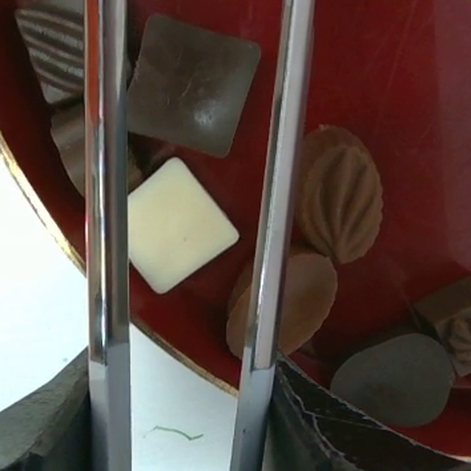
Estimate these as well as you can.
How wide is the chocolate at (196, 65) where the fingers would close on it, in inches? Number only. 1.0
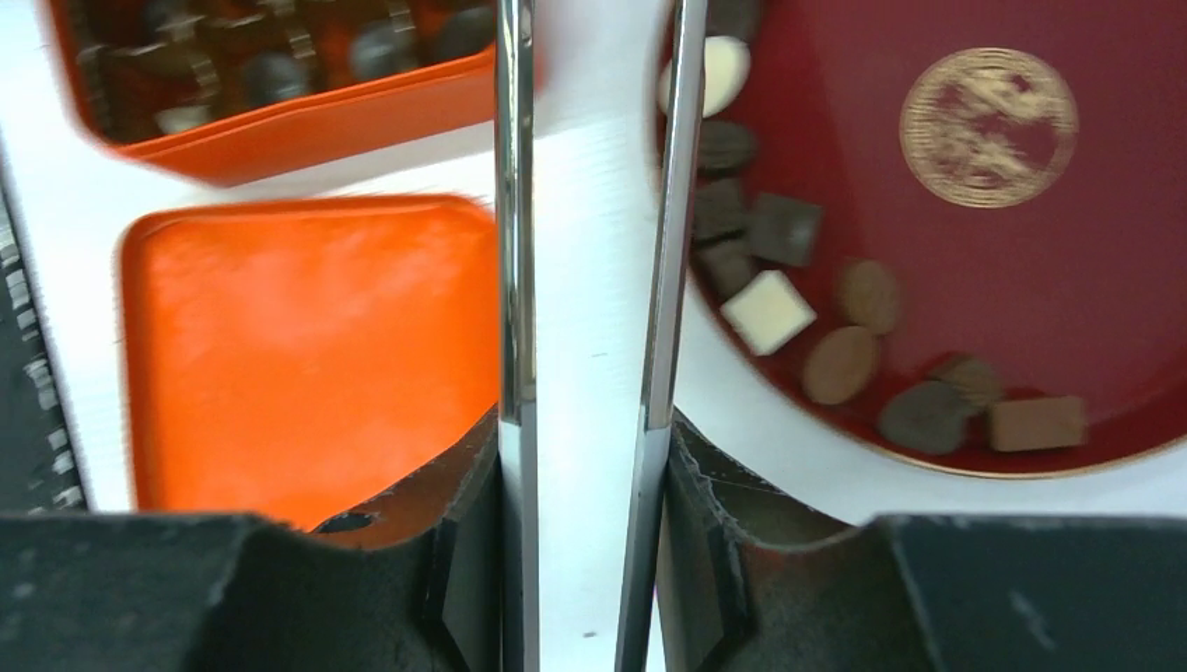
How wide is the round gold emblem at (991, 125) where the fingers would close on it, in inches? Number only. 3.0
